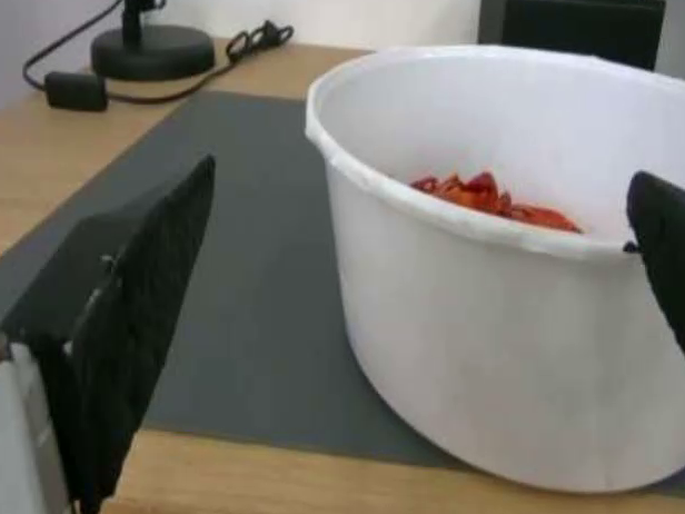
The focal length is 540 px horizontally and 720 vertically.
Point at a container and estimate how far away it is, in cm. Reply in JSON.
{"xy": [517, 340], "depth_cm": 18.9}
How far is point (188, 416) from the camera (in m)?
0.23
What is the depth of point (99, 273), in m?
0.09
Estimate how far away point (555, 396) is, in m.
0.20
